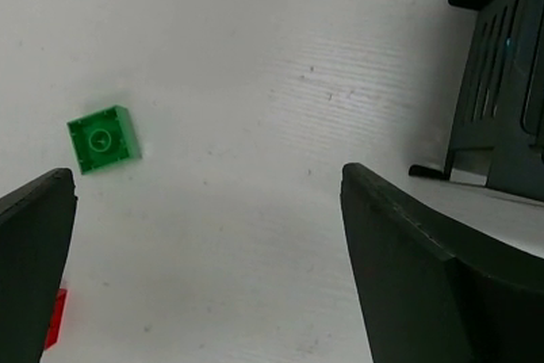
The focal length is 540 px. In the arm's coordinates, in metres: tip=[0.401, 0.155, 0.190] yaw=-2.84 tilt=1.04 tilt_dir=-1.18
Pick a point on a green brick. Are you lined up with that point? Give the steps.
Green brick: pixel (104, 137)
Where the gripper would land if lowered straight down: (259, 185)
Error right in the picture ≈ -0.086 m
Error up in the picture ≈ 0.028 m
Picture right, in the arm's axes = (cos(yaw), sin(yaw)) = (cos(-2.84), sin(-2.84)) = (-0.955, -0.297)
Picture up, in the arm's axes = (-sin(yaw), cos(yaw)) = (0.297, -0.955)
Move = error right × picture right + error up × picture up = -0.086 × (-0.955, -0.297) + 0.028 × (0.297, -0.955) = (0.090, -0.001) m
Goal = tip + move = (0.401, 0.155) + (0.090, -0.001) = (0.491, 0.154) m
Length of the move = √(0.090² + (-0.001)²) = 0.090 m
Lined up (within 0.02 m)? 0.090 ≥ 0.02, so no
